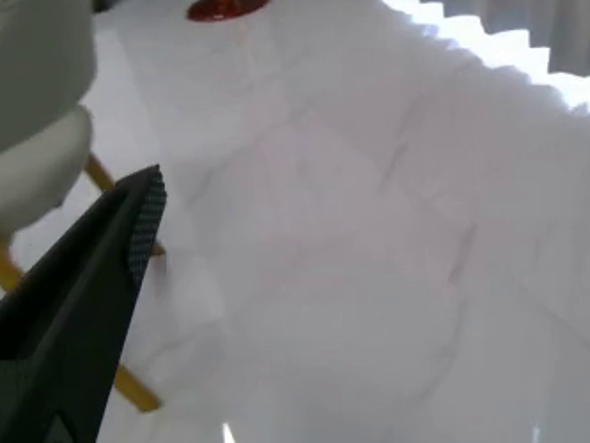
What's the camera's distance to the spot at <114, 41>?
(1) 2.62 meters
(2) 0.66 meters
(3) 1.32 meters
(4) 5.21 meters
1
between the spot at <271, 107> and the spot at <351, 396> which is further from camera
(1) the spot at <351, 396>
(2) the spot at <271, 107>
2
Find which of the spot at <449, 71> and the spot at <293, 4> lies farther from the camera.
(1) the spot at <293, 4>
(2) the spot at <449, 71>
1
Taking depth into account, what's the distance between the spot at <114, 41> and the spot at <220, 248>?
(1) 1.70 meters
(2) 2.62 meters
1
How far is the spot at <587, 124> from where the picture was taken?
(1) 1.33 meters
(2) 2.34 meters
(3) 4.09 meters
1
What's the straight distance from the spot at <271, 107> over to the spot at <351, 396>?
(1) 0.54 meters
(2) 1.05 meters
2
